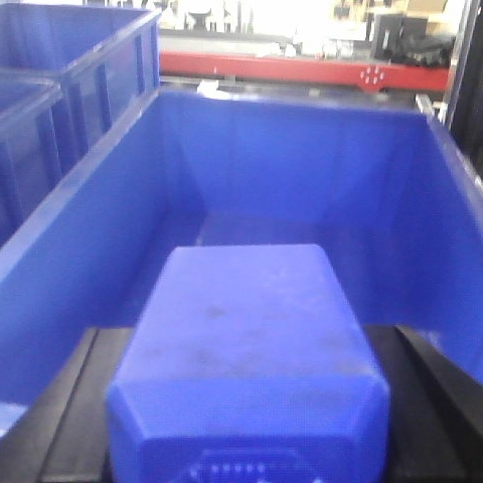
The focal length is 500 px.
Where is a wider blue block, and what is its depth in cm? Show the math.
Position in the image: (250, 379)
Endpoints: (121, 363), (375, 363)
Size in pixels = 375 - 121 = 254 px
True size: about 3.7 cm
Depth = focal length * true size / size in pixels = 500 * 3.7 / 254 = 7.3 cm
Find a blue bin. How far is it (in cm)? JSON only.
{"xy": [370, 185], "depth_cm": 65.1}
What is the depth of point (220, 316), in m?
0.084
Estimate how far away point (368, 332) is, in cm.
9.9
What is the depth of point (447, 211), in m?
0.476
